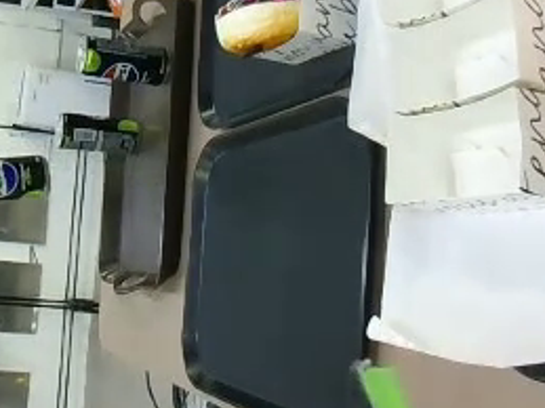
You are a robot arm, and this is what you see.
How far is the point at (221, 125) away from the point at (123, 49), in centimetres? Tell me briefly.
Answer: The point at (123, 49) lies at a distance from the point at (221, 125) of about 26.3 centimetres.
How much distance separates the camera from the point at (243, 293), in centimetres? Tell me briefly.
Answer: Seen from the camera, the point at (243, 293) lies at a depth of 69.2 centimetres.
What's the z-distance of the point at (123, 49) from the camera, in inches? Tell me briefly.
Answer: The camera sees the point at (123, 49) at a depth of 37.5 inches.
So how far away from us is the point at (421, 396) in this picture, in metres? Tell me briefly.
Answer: Looking through the camera, the point at (421, 396) is about 0.474 metres away.
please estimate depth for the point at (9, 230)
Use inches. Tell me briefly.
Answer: The estimated depth of the point at (9, 230) from the camera is 143.6 inches.
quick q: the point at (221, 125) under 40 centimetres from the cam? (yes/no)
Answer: no
